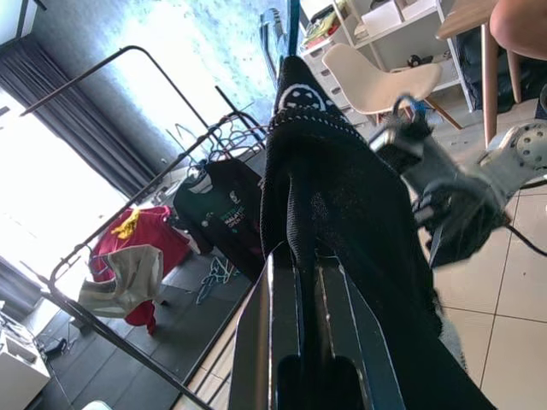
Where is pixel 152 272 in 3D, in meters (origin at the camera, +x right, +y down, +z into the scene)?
(-0.402, 0.221, 1.120)

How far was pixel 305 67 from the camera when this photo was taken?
0.125m

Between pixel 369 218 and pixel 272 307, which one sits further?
pixel 369 218

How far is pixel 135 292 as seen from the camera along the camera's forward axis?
1.118 m

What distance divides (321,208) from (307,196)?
0.052 ft

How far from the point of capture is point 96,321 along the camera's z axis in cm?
106.8

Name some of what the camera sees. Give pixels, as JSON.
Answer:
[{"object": "dark green printed shirt", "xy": [225, 217]}]

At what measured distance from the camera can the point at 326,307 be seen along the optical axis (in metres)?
0.073

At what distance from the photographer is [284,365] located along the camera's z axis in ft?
0.209

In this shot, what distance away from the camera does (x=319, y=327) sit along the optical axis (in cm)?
7.1

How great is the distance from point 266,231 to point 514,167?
1.144 feet

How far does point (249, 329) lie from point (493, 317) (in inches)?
48.82

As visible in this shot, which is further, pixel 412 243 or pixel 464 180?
pixel 464 180

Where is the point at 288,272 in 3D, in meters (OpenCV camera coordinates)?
(0.003, 0.017, 0.083)

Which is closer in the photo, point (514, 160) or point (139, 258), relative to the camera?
point (514, 160)

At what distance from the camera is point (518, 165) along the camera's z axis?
1.165 feet

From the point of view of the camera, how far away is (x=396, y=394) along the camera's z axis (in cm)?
6.2

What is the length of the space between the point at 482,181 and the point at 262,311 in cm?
33.7
